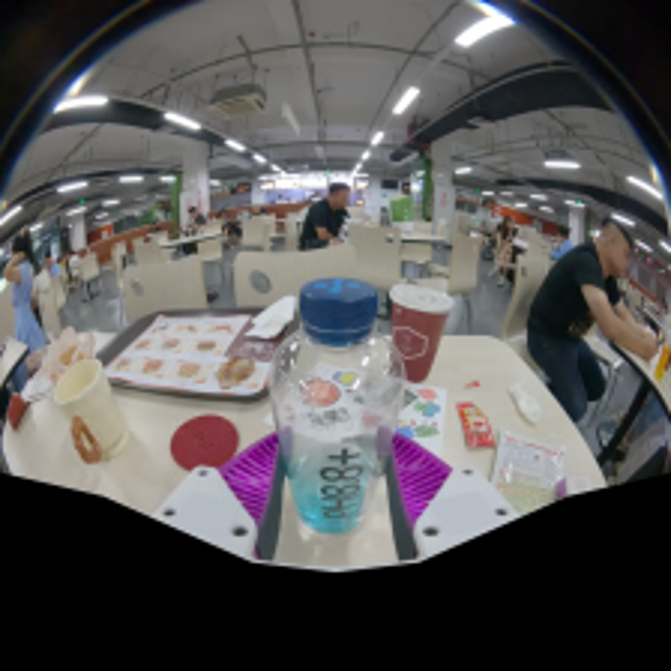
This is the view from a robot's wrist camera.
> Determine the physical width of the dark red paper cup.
6.5 centimetres
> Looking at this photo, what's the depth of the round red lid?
26.1 centimetres
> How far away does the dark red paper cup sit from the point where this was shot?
32.6 centimetres
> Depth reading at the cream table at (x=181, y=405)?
31.1 centimetres
